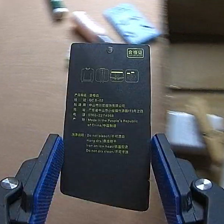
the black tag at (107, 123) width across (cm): 5.0
